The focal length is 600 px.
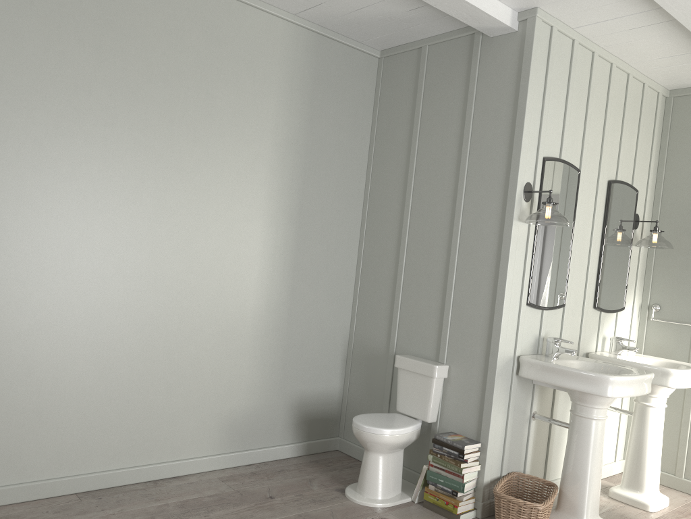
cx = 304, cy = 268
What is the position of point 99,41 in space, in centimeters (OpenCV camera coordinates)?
(-101, -112, 294)

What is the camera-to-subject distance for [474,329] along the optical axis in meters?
3.38

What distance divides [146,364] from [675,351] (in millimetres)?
3568

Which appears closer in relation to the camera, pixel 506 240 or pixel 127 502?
pixel 127 502

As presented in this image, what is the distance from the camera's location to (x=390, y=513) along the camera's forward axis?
3.21 metres

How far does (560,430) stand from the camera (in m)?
3.75

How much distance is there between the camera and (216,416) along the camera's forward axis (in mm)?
3544

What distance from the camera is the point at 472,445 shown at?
3197mm

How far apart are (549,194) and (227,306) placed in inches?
74.9

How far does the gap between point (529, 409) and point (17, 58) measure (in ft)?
10.7

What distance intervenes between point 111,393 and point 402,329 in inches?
70.4

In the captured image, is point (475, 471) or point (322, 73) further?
point (322, 73)

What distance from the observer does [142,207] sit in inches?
124

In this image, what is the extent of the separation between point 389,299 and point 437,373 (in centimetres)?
66

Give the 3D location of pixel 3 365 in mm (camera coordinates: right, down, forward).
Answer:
(-1407, 454, 2795)

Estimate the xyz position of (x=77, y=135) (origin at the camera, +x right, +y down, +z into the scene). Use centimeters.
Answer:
(-111, -65, 291)

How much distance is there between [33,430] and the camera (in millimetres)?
2902

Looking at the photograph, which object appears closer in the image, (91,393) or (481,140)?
(91,393)

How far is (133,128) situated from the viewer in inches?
121

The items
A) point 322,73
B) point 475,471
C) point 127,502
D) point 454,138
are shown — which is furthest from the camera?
point 322,73

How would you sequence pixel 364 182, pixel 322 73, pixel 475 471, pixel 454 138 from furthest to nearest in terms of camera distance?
pixel 364 182
pixel 322 73
pixel 454 138
pixel 475 471

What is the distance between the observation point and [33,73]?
2.77 m

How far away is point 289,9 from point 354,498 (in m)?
2.86
